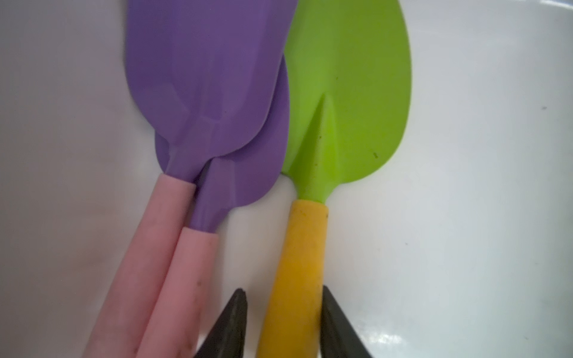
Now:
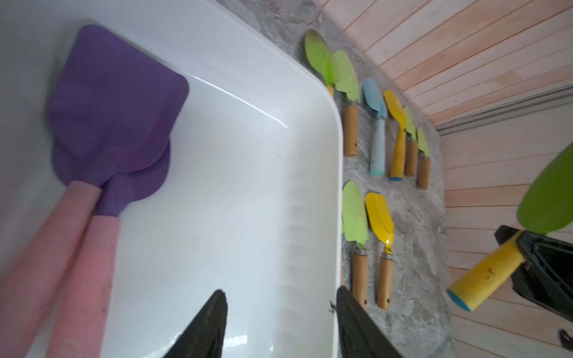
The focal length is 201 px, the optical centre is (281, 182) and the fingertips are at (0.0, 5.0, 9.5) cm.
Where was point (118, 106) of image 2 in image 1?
[204, 48]
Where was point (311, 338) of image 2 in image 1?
out of view
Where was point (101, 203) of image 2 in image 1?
[193, 207]
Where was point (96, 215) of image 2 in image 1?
[185, 227]
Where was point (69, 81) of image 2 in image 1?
[141, 32]
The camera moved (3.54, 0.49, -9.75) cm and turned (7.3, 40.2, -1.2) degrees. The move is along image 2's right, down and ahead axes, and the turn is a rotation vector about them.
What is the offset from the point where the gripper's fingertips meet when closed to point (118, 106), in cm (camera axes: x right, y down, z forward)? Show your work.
Match in image 1: (204, 48)
Lens distortion: small
Without the rotation = (204, 48) rotated by (-7.3, -40.2, 1.2) degrees = (-42, -13)
Shift in x = -42 - 118 = -160 px
Pixels from centre = -42 - 281 = -323 px
Depth = (focal length * move right - pixels from centre * move ahead) / shift = (201 * 3.54 - (-323) * (-9.75)) / (-160) = (711.54 - 3149.25) / (-160) = -2437.71 / (-160) = 15.2 cm
Right of the camera ~ -12.3 cm
Down from the camera ~ -5.5 cm
Offset = (right, down, depth) - fingertips = (-12.3, -5.5, 15.2) - (0.0, 5.0, 9.5) = (-12.3, -10.5, 5.7) cm
Would the fingertips close on that exact spot? no
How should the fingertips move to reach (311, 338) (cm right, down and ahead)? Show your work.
Match in image 1: out of view, so can't triangulate
Depth ~ 19.7 cm
Right of the camera ~ 3.0 cm
Down from the camera ~ 14.3 cm
Offset = (right, down, depth) - fingertips = (3.0, 14.3, 19.7) - (0.0, 5.0, 9.5) = (3.0, 9.3, 10.2) cm
Would the fingertips close on that exact spot? no
